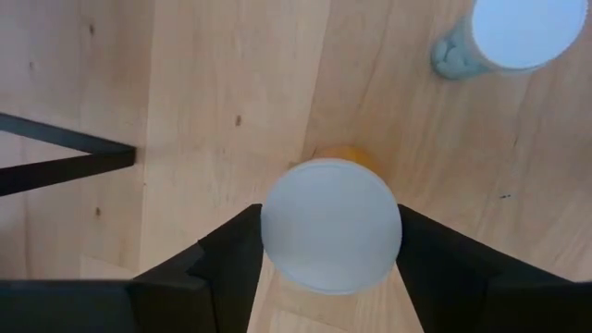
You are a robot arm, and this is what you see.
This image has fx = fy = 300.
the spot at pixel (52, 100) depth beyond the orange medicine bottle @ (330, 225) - 91 millimetres.
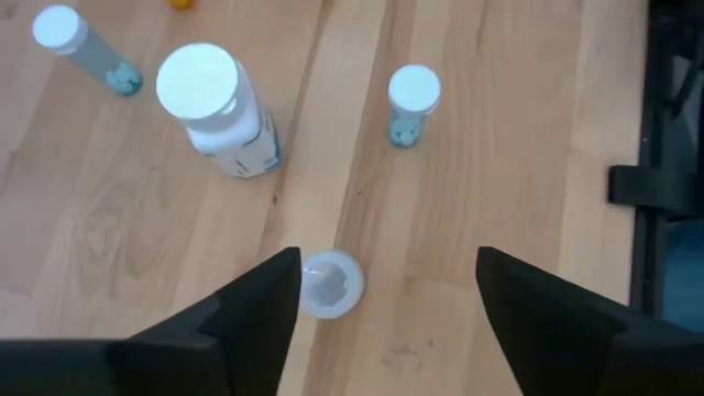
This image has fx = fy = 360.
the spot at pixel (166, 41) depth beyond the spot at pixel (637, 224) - 36 millimetres.
